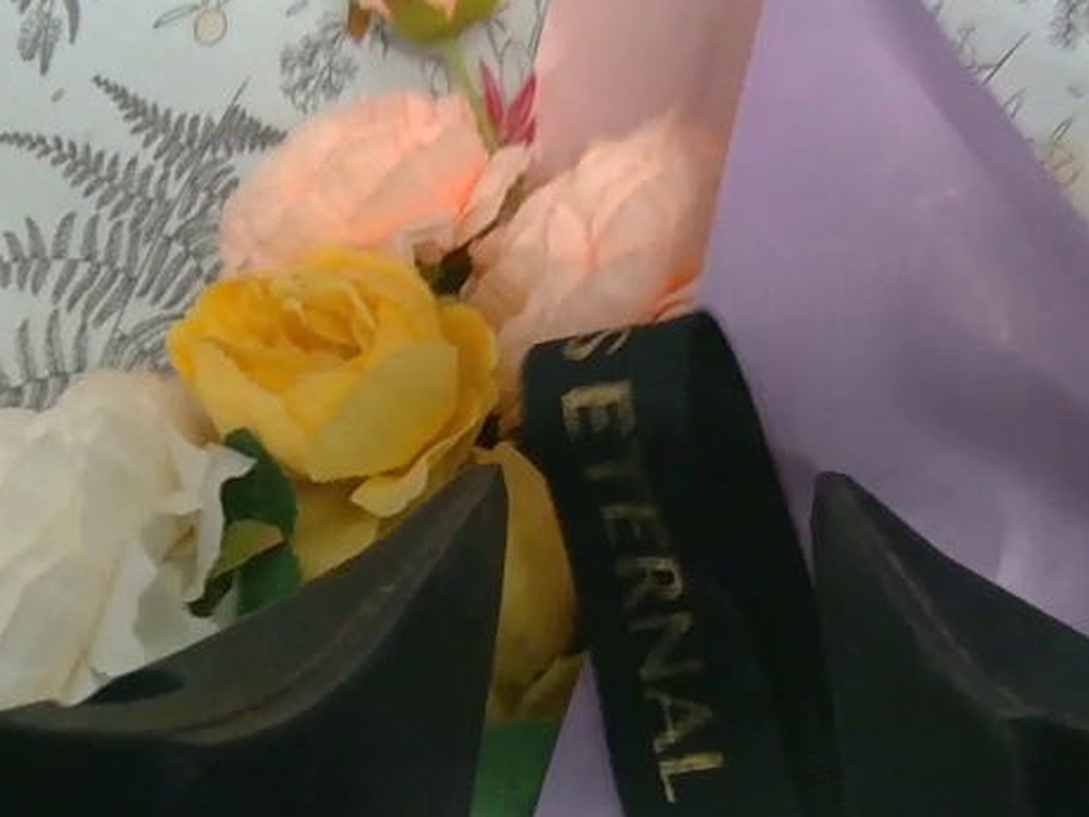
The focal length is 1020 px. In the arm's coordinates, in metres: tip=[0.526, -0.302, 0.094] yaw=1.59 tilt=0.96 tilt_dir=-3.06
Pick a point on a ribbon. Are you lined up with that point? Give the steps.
Ribbon: at (654, 567)
Where the gripper would land if lowered vertically: (665, 489)
Gap right in the image ≈ 0.000 m
Gap up in the image ≈ -0.010 m
Image right, in the arm's axes = (cos(yaw), sin(yaw)) = (cos(1.59), sin(1.59)) = (-0.019, 1.000)
Image up, in the arm's axes = (-sin(yaw), cos(yaw)) = (-1.000, -0.019)
Move = gap right × image right + gap up × image up = 0.000 × (-0.019, 1.000) + (-0.010) × (-1.000, -0.019) = (0.010, 0.000) m
Goal = tip + move = (0.526, -0.302) + (0.010, 0.000) = (0.536, -0.302) m
Distance to move = √(0.010² + 0.000²) = 0.010 m
Lined up (within 0.02 m)? 0.010 < 0.02, so yes
